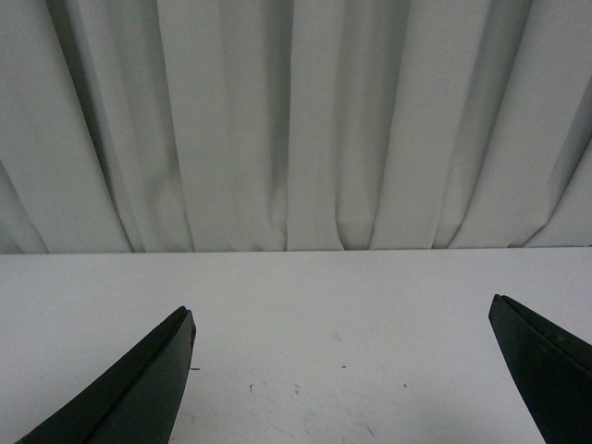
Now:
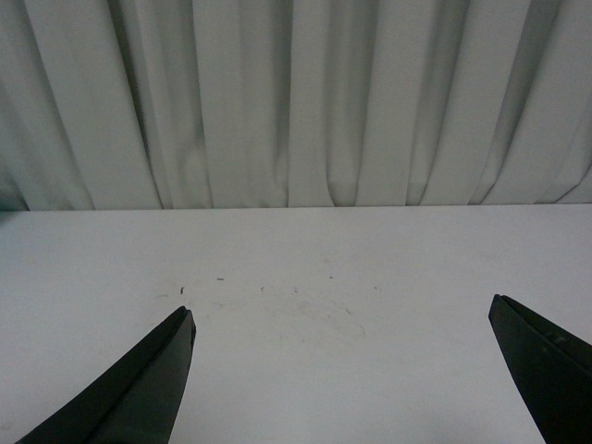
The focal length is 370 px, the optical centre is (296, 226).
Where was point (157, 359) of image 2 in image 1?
on the gripper
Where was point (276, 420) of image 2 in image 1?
[275, 420]
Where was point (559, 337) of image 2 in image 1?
on the gripper
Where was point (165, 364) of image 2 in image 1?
on the gripper
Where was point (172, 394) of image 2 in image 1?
on the gripper
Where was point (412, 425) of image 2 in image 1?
[411, 424]
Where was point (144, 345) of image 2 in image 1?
on the gripper
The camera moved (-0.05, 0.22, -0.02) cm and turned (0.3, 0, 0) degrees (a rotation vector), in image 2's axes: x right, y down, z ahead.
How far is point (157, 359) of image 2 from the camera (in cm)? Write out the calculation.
Match in image 1: it moves with the camera, so can't triangulate
Depth by eye ≈ 7.9 cm
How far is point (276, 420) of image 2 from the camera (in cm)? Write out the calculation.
Match in image 1: (275, 420)
Lens distortion: small
Corrected for the turn = (275, 420) rotated by (-0.3, 0, 0) degrees = (275, 422)
Parallax in y = 422 − 420 = 2 px, too small to triangulate
Depth by eye ≈ 34.6 cm
